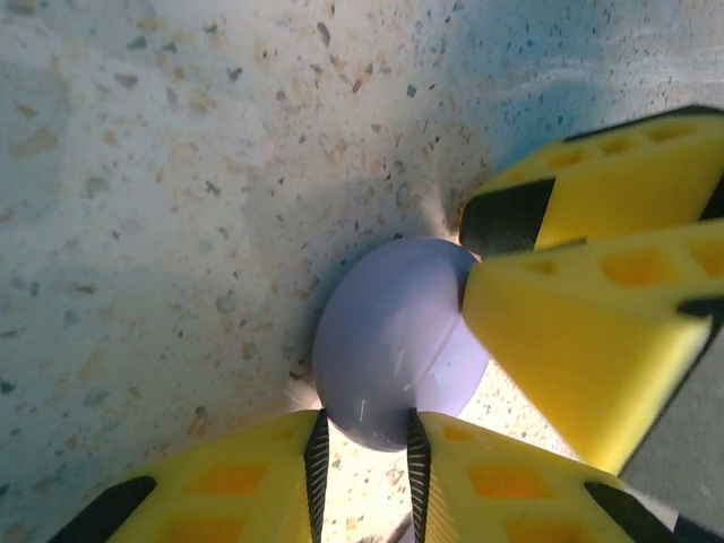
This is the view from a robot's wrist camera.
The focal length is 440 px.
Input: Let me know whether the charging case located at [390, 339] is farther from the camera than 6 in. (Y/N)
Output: N
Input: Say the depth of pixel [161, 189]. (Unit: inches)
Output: 2.7 in
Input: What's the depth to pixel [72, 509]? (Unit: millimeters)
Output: 70 mm
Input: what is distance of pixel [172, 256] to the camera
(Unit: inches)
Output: 2.8 in
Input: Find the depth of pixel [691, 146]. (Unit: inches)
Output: 3.7 in
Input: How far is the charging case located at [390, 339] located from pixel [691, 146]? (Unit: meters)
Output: 0.078 m
